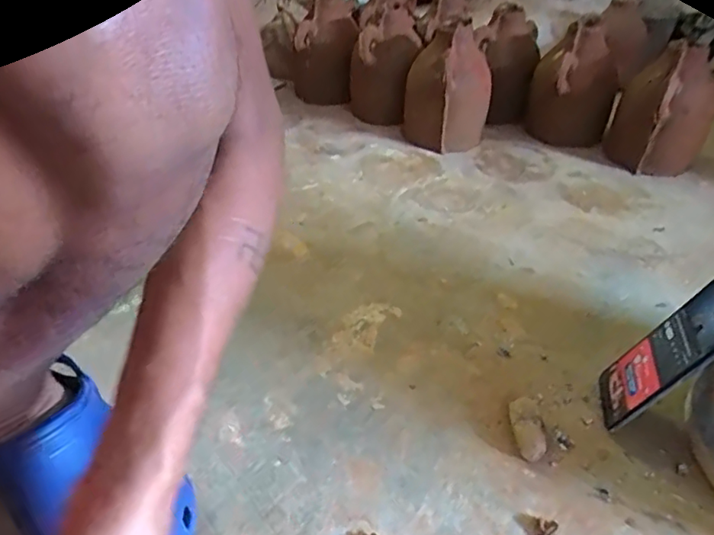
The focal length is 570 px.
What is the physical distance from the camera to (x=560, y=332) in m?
0.619

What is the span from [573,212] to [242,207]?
2.039ft

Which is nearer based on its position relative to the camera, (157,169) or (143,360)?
(157,169)

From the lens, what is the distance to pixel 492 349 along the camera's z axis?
1.977 ft

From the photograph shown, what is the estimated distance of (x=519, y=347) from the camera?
60.4 cm

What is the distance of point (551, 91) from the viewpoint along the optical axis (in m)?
1.020

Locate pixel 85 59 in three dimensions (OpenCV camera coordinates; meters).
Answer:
(-0.076, -0.059, 0.159)

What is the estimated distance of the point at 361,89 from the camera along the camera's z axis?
1.073 metres

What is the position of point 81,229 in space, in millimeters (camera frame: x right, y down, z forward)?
(-110, -15, 225)

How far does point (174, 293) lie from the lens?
34.0cm

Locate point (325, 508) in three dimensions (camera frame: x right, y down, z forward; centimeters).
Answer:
(-2.6, 19.5, 45.7)

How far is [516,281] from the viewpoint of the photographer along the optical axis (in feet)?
2.314

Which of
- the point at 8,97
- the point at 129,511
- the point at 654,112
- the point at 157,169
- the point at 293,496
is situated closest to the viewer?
the point at 8,97

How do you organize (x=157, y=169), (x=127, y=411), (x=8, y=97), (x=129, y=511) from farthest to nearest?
(x=127, y=411) > (x=129, y=511) > (x=157, y=169) > (x=8, y=97)

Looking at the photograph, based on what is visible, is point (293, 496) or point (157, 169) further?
point (293, 496)

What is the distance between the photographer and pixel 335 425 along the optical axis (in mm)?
521

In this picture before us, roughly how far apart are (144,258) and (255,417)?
30.7 centimetres

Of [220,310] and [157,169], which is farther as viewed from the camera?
[220,310]

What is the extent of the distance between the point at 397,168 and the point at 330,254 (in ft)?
0.966

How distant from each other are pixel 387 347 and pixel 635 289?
31.5cm

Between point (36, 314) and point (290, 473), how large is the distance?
0.854ft

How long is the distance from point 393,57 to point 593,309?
0.590m

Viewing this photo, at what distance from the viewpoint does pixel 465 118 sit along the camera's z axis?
97.0 cm
